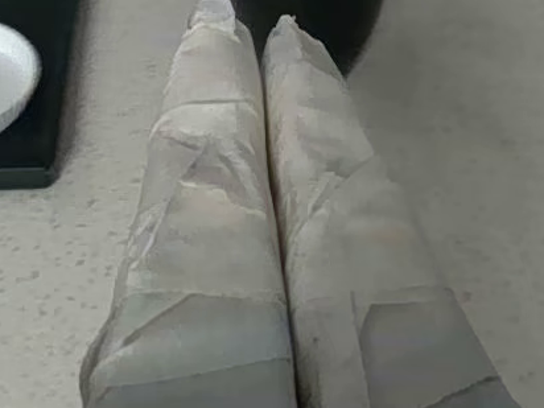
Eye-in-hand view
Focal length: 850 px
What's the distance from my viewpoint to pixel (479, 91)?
In this image, the depth of pixel (479, 91) is roughly 45.7 centimeters.
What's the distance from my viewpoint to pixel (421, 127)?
In this image, the depth of pixel (421, 127) is roughly 43.9 centimeters.
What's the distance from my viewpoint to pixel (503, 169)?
In this image, the depth of pixel (503, 169) is roughly 42.1 centimeters.
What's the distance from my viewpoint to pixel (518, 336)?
In this image, the depth of pixel (518, 336) is roughly 36.3 centimeters.
